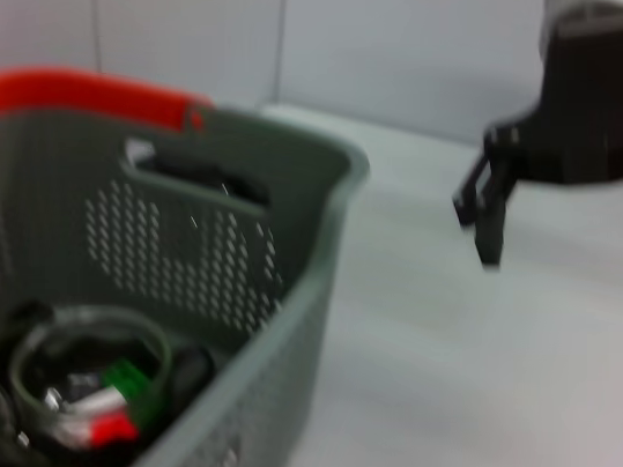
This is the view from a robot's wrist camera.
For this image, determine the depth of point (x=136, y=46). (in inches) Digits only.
24.9
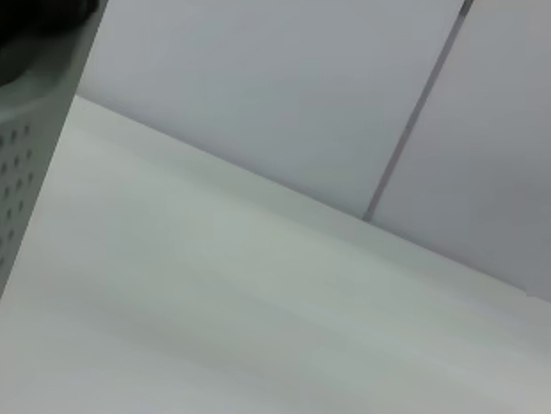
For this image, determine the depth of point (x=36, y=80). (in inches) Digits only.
11.0
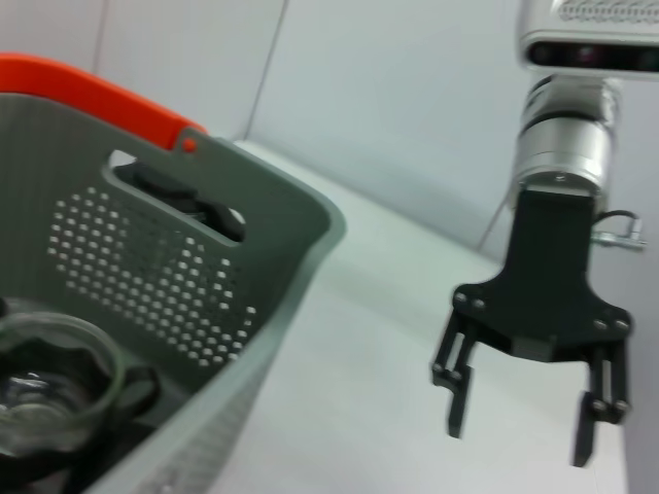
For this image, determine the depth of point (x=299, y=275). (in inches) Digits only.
12.3
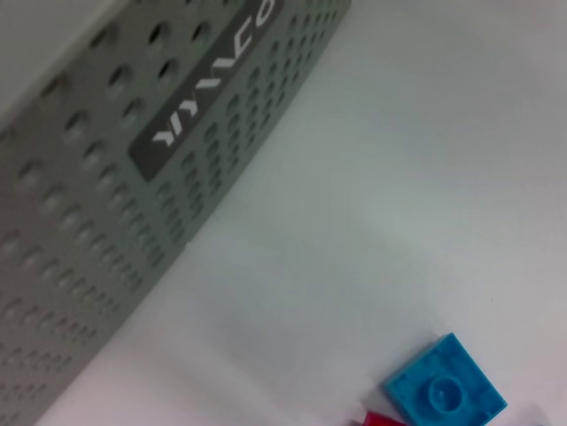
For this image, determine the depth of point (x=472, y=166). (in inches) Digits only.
9.1
